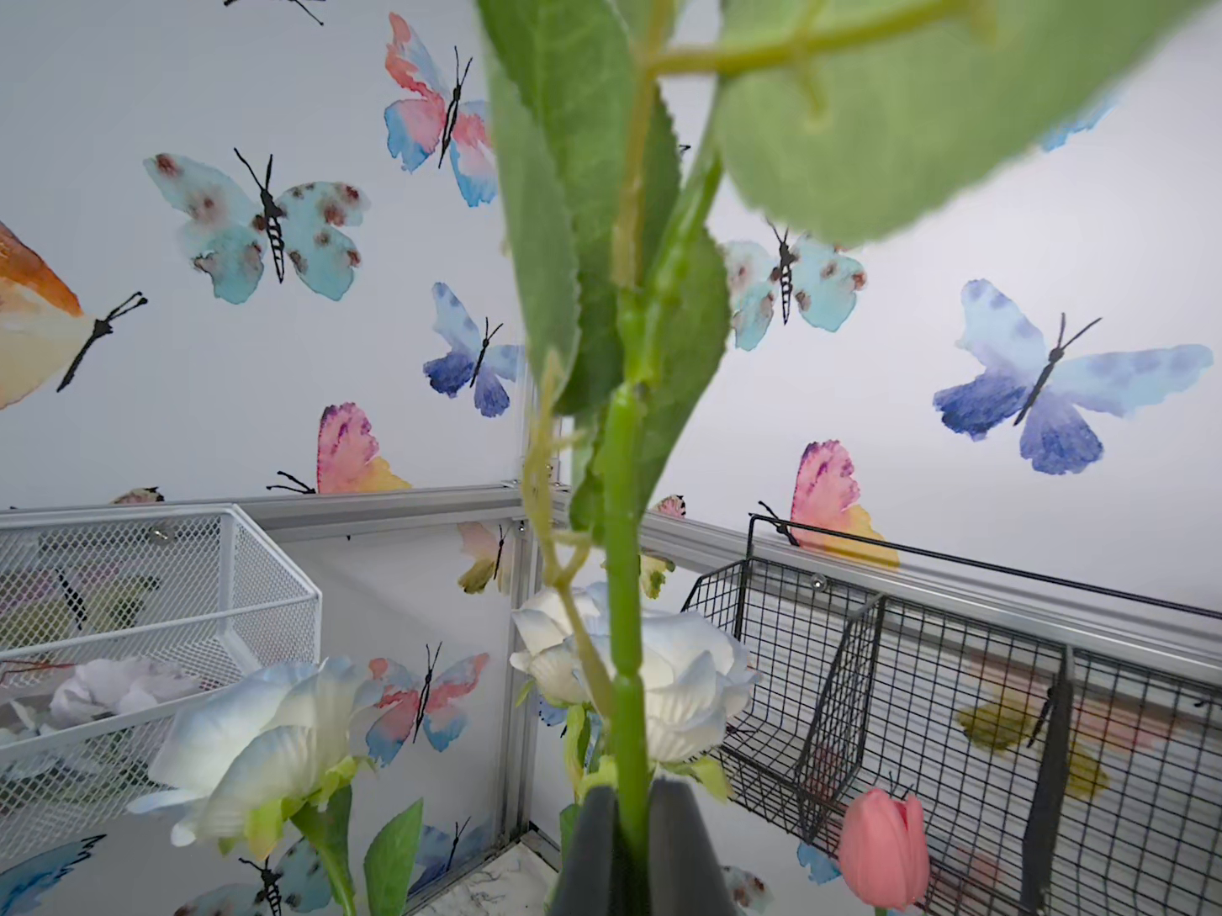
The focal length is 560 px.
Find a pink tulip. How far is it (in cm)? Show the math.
Location: (885, 843)
Edge pixels: (838, 848), (926, 848)
Apparent size = 926 − 838 = 88 px
Real size ≈ 3.6 cm
Distance = focal length × real size ÷ apparent size = 560 × 3.6 ÷ 88 = 22.9 cm
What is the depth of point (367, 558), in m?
0.54
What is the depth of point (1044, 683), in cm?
37.8
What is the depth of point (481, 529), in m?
0.63
